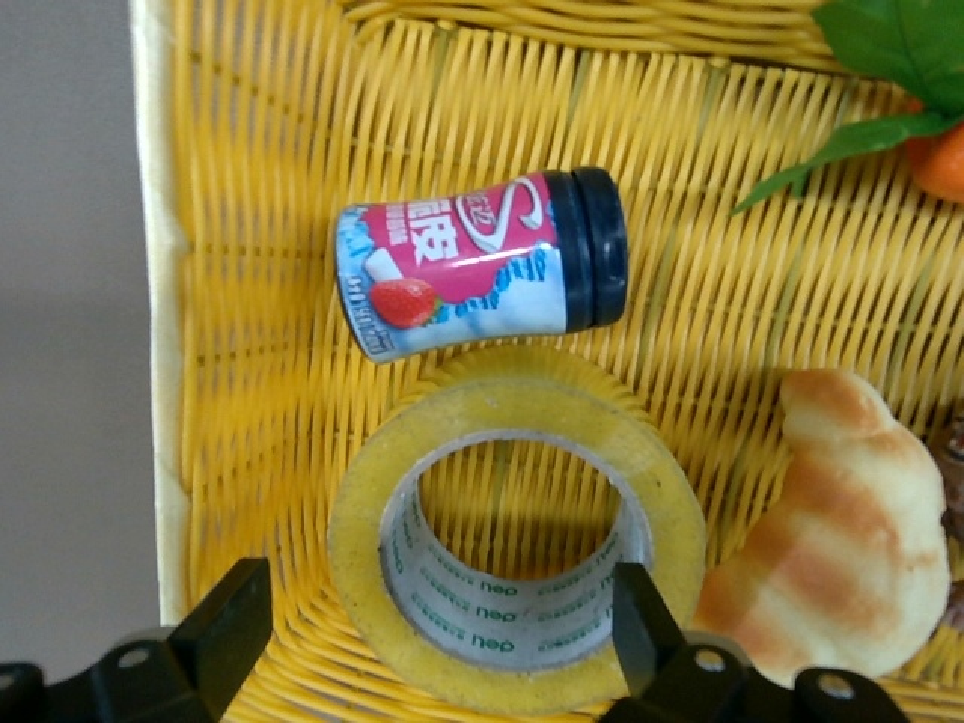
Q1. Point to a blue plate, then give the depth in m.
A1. Not in this picture

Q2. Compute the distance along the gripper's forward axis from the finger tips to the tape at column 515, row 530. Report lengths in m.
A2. 0.061

